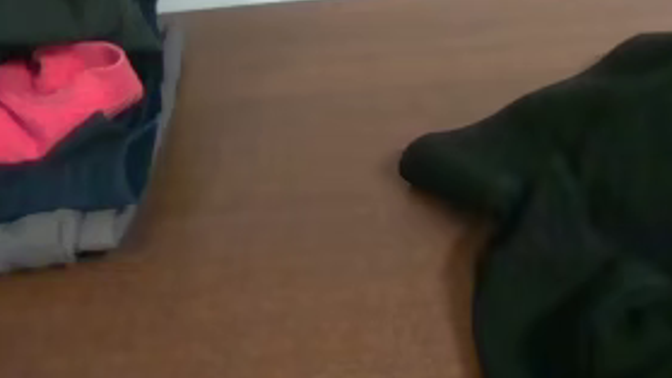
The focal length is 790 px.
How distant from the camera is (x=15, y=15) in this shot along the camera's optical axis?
1.210ft

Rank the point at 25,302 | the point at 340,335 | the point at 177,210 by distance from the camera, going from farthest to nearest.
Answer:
the point at 177,210, the point at 25,302, the point at 340,335

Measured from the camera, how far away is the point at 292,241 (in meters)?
0.378

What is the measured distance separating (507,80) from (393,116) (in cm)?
7.9

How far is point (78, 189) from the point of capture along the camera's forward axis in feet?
1.203

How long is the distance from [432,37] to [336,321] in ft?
0.865

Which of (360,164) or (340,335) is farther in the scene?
(360,164)

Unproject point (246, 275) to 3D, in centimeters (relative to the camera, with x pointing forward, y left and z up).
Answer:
(36.2, 4.1, -3.9)

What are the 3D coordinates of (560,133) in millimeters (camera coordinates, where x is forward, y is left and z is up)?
(407, -116, 29)

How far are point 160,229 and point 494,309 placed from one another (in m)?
0.168

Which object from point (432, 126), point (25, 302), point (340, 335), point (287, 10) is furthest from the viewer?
point (287, 10)

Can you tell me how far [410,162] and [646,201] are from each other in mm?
115

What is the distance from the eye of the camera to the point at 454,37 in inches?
20.97

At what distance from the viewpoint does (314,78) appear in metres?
0.505

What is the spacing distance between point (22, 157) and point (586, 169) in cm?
27.3

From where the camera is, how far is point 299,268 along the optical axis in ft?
1.194

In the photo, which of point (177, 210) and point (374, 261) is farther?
point (177, 210)

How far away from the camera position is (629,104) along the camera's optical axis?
16.43 inches

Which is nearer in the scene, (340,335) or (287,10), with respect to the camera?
(340,335)

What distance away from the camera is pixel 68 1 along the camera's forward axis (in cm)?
38.1

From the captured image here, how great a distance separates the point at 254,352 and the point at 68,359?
0.077 meters

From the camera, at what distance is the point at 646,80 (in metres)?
0.432

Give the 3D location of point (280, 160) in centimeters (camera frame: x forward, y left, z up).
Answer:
(43.2, 3.1, 1.7)
